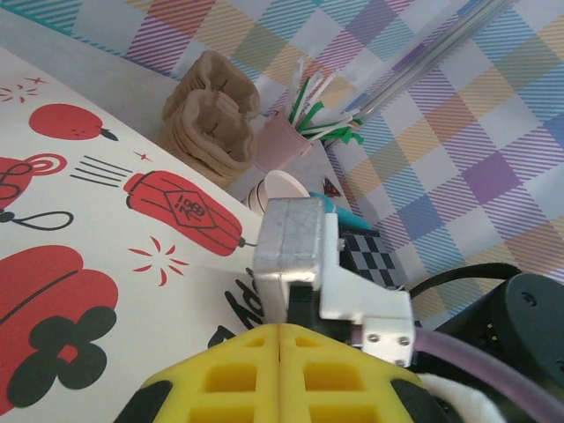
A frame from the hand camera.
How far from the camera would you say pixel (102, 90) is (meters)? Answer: 0.523 meters
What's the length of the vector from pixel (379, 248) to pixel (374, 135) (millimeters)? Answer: 342 millimeters
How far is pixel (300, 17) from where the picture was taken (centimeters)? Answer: 66.3 centimeters
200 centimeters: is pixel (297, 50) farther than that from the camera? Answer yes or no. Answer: No
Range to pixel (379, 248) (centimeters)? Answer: 78.7 centimeters
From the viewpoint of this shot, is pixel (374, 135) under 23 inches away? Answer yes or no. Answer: No
